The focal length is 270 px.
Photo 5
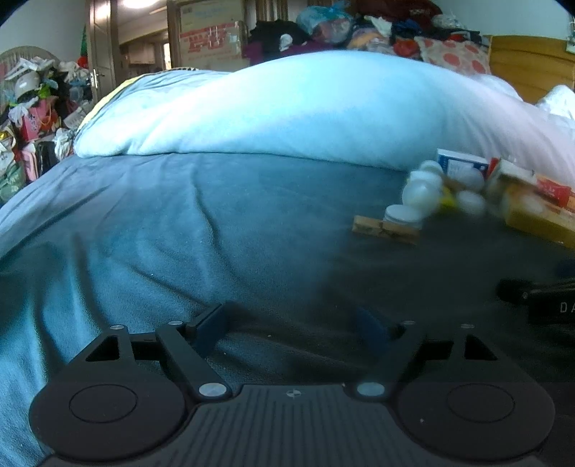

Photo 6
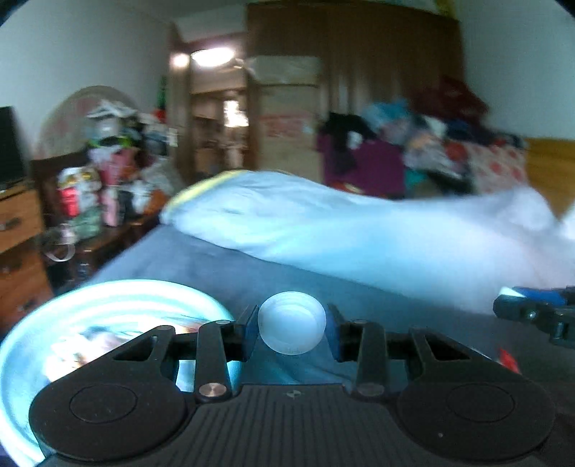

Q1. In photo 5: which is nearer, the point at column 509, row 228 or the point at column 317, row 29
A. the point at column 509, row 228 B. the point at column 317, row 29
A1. A

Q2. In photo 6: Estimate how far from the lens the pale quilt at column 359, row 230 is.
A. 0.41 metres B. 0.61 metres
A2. B

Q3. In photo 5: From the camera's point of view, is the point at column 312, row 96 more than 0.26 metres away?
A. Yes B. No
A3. A

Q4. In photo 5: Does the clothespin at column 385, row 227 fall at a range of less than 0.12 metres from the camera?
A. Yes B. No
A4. B

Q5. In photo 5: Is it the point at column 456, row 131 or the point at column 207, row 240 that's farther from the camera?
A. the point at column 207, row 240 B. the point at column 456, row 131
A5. B

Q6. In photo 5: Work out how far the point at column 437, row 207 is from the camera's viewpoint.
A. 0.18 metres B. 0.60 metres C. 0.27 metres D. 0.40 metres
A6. C

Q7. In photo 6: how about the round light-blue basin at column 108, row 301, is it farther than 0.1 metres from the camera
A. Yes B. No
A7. A

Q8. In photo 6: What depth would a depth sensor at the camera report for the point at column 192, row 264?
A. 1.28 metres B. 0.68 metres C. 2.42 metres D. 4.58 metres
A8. B

